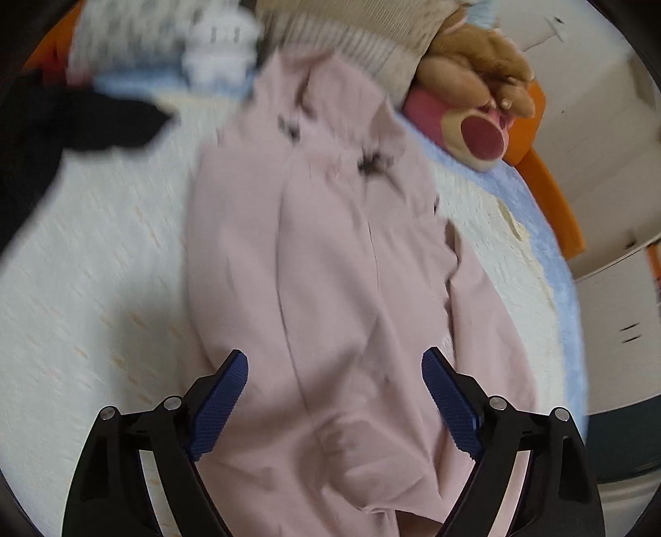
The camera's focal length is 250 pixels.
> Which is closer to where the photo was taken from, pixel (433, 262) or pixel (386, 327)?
pixel (386, 327)
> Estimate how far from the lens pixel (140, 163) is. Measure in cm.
18.3 cm
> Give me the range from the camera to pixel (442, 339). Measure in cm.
22.4 cm
